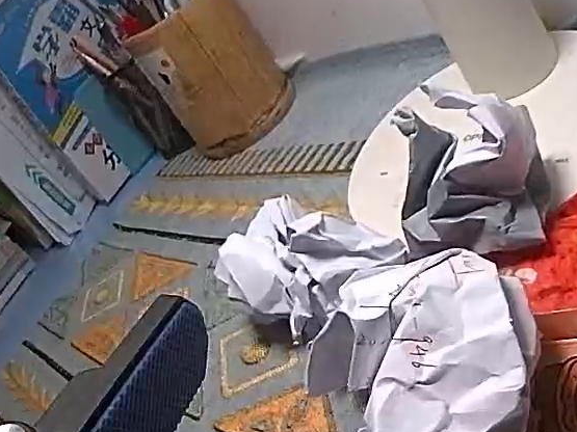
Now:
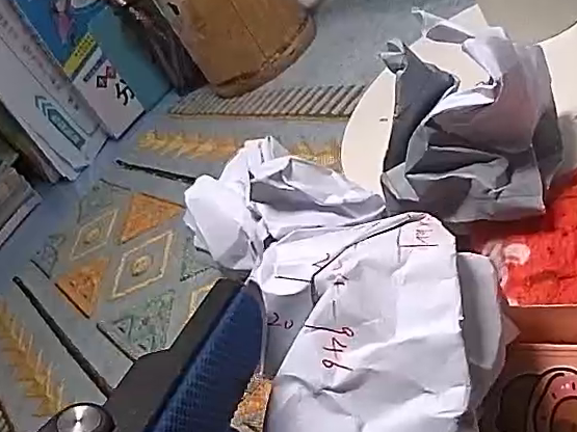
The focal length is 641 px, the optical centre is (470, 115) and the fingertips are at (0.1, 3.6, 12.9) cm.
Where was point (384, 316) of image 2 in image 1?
[454, 324]
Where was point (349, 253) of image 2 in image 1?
[416, 282]
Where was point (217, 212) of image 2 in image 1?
[252, 265]
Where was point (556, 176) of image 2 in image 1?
[549, 210]
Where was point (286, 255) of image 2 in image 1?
[362, 290]
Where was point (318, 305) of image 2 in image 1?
[402, 323]
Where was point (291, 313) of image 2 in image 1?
[375, 332]
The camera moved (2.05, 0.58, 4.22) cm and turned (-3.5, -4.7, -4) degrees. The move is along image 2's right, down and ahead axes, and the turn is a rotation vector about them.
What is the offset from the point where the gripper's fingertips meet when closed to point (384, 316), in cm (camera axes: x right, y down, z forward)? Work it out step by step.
In image 1: (454, 324)
Lens distortion: small
Without the rotation = (454, 324) rotated by (3.5, 4.7, 4) degrees = (493, 282)
Disparity in x = 493 − 384 = 109 px
Pixels from centre = 493 − 470 = 23 px
Depth = (focal length × move right − pixels from centre × move ahead) ÷ disparity = (641 × 2.05 − 23 × 4.22) ÷ 109 = (1314.05 − 97.06) ÷ 109 = 1216.99 ÷ 109 = 11.2 cm
Right of the camera ≈ -1.6 cm
Down from the camera ≈ 3.6 cm
From the fingertips = (right, down, depth) − fingertips = (-1.6, 3.6, 11.2) − (0.1, 3.6, 12.9) = (-1.7, 0.0, -1.7) cm
Between the fingers? yes
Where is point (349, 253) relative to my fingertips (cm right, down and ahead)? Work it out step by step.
In image 1: (416, 282)
Lens distortion: small
Without the rotation = (416, 282) rotated by (3.5, 4.7, 4) degrees = (459, 238)
Disparity in x = 459 − 349 = 110 px
Pixels from centre = 459 − 470 = -11 px
Depth = (focal length × move right − pixels from centre × move ahead) ÷ disparity = (641 × 2.05 − (-11) × 4.22) ÷ 110 = (1314.05 − (-46.42)) ÷ 110 = 1360.47 ÷ 110 = 12.4 cm
Right of the camera = (x − centre x) × depth ÷ focal length = (349 − 470) × 12.4 ÷ 641 = -2.3 cm
Down from the camera = (y − centre y) × depth ÷ focal length = (253 − 115) × 12.4 ÷ 641 = 2.7 cm
From the fingertips = (right, down, depth) − fingertips = (-2.3, 2.7, 12.4) − (0.1, 3.6, 12.9) = (-2.4, -0.9, -0.5) cm
Between the fingers? maybe
